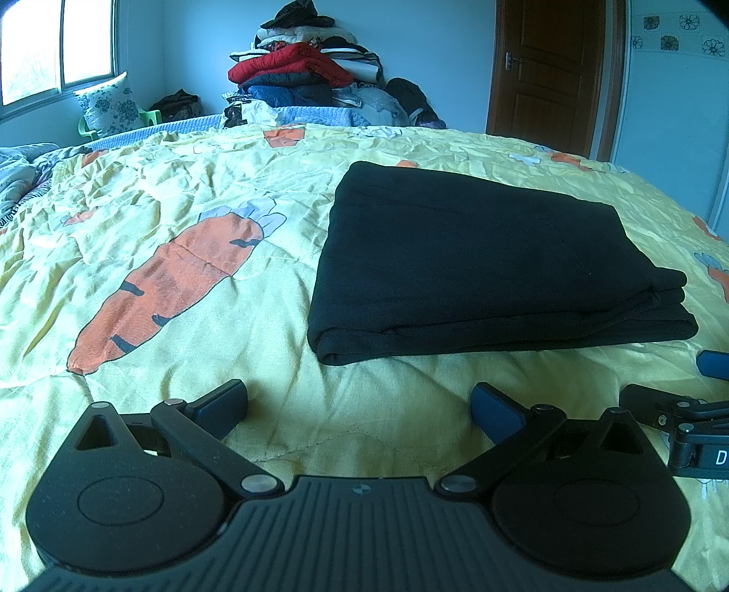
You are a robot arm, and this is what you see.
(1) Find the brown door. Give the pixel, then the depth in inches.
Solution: (x=551, y=68), 64.5 in
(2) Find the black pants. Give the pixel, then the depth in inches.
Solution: (x=479, y=264), 7.5 in
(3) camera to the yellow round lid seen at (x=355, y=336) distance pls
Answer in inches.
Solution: This photo doesn't show any yellow round lid.
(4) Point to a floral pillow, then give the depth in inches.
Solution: (x=112, y=105), 53.6 in
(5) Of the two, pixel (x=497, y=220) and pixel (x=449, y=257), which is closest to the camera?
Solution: That would be pixel (x=449, y=257).
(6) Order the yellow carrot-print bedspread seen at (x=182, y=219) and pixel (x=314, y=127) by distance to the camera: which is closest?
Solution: The nearer one is the yellow carrot-print bedspread seen at (x=182, y=219).
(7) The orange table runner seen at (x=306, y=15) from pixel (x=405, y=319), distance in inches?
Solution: The camera can't see the orange table runner from here.
